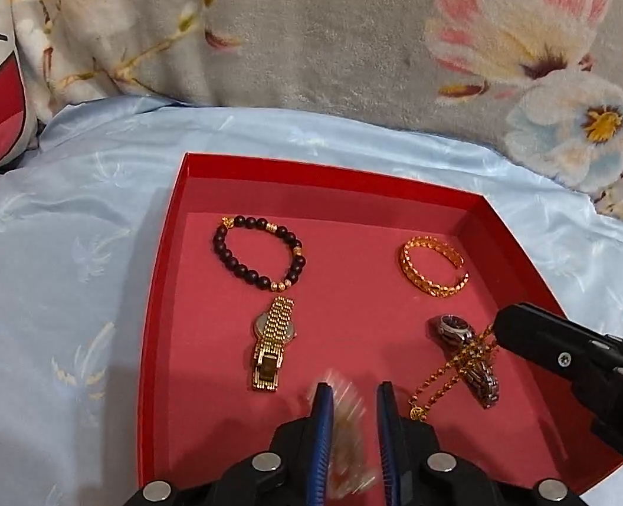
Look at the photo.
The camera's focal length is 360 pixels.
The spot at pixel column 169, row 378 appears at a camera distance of 16.0 cm.
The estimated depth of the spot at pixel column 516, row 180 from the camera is 38.7 cm.
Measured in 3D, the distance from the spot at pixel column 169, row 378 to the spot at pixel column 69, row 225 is 14.2 cm.
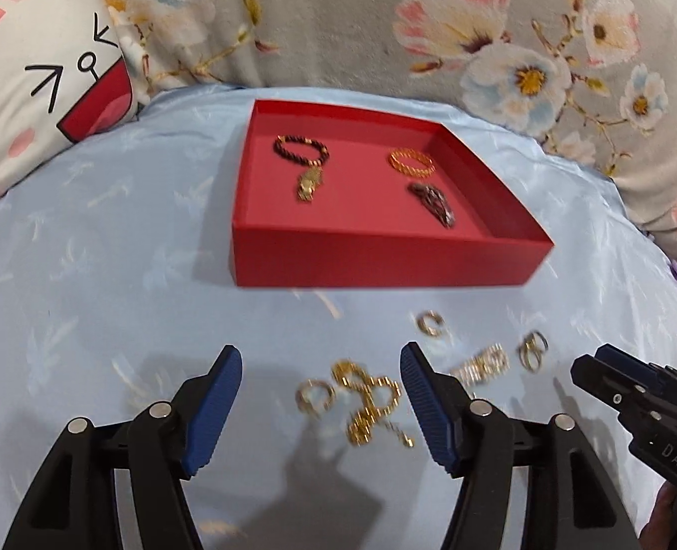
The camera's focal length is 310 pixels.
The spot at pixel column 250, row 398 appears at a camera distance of 13.7 cm.
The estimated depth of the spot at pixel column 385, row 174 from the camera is 32.1 cm.
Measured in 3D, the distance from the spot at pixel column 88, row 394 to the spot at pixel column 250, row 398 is 8.9 cm.
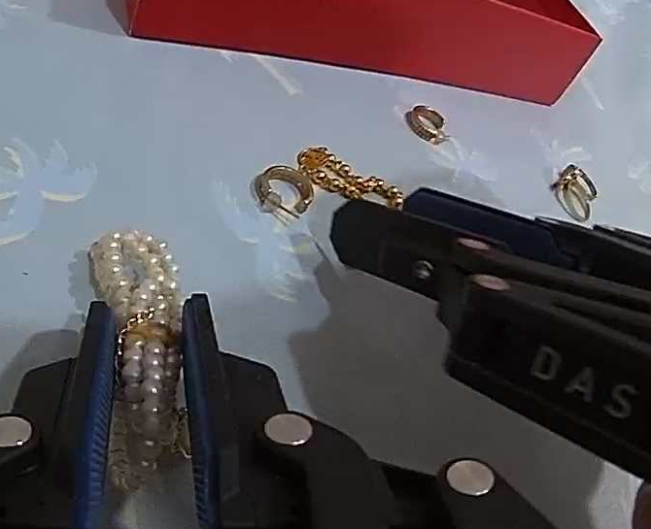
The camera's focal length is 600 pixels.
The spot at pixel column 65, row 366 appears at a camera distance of 9.3 cm.
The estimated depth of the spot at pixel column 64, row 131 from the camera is 15.7 cm.
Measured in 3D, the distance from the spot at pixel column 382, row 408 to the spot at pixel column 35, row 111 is 13.1 cm.
